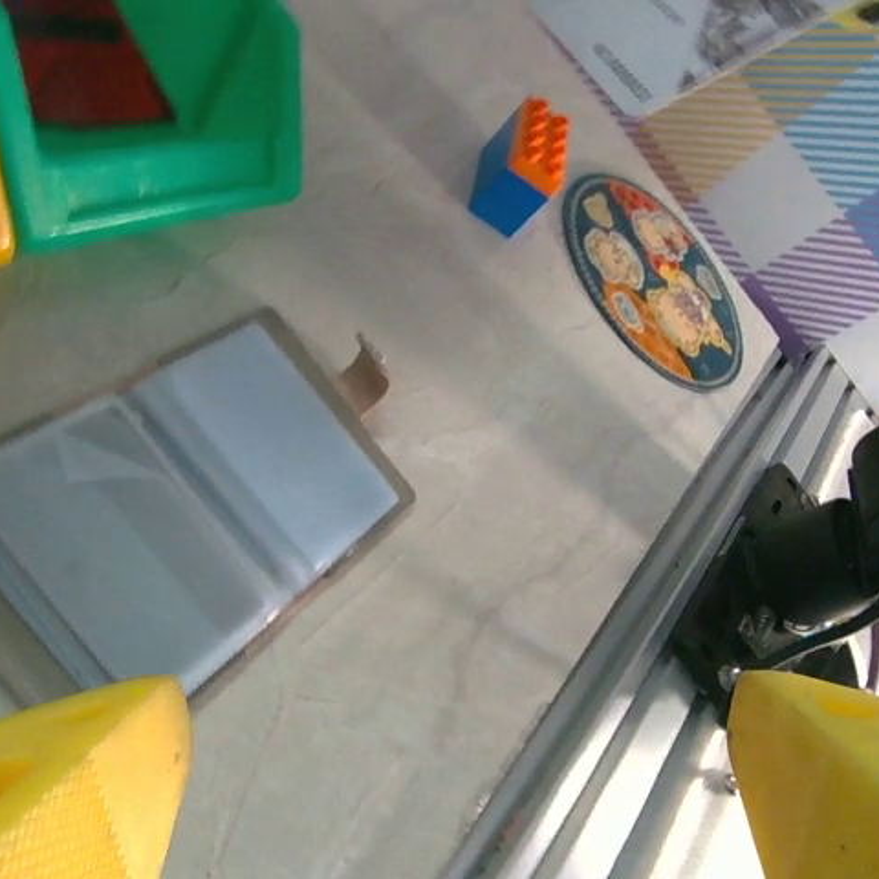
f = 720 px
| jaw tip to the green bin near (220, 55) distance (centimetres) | 30 |
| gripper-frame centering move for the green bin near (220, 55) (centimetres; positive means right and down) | [-10, -9] |
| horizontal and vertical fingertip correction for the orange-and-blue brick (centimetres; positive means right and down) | [+4, -4] |
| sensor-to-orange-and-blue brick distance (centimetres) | 39 |
